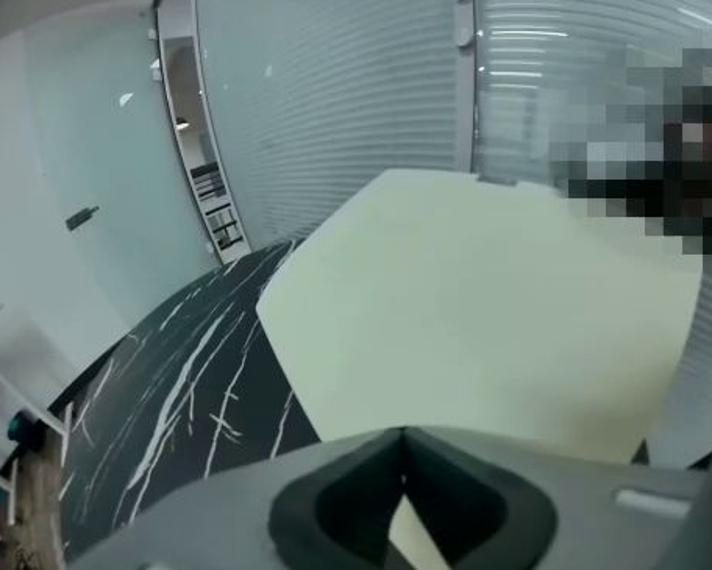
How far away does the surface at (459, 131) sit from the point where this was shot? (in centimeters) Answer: 36 centimeters
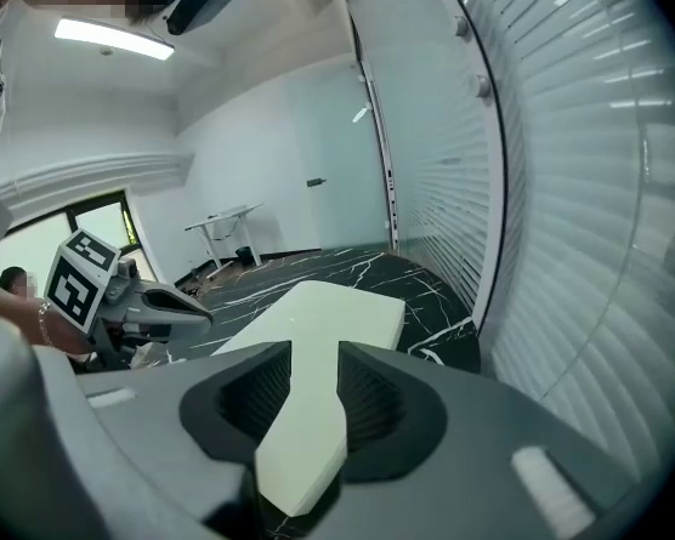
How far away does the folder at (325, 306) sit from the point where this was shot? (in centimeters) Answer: 34 centimeters
